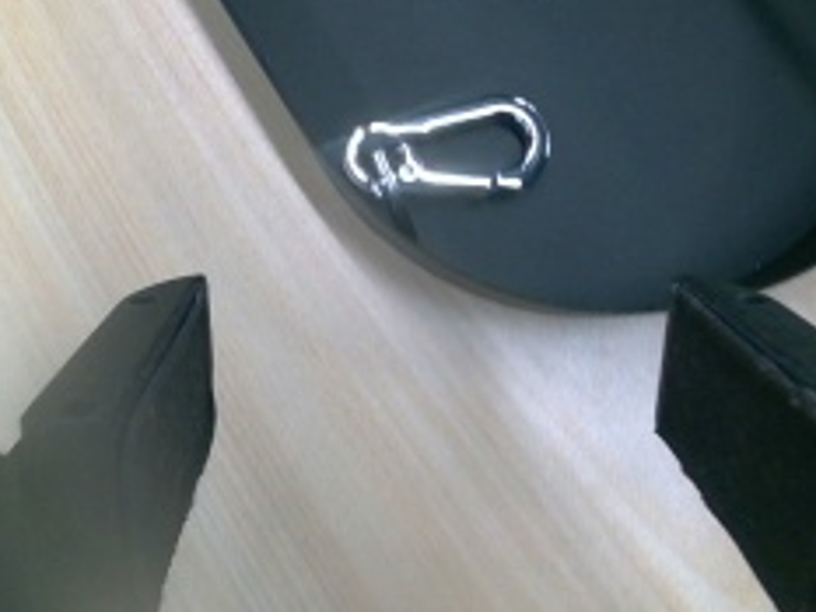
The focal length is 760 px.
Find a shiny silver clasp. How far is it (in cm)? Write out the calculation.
Pixel: (390, 169)
Edges: (344, 151), (547, 144)
Span in the image = √((547 − 344)² + (151 − 144)²) = 203 px
Actual span ≈ 4.9 cm
Depth = focal length × actual span ÷ span in the image = 760 × 4.9 ÷ 203 = 18.3 cm
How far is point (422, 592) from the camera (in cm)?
17.7
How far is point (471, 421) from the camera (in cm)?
18.0
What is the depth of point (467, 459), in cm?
17.9
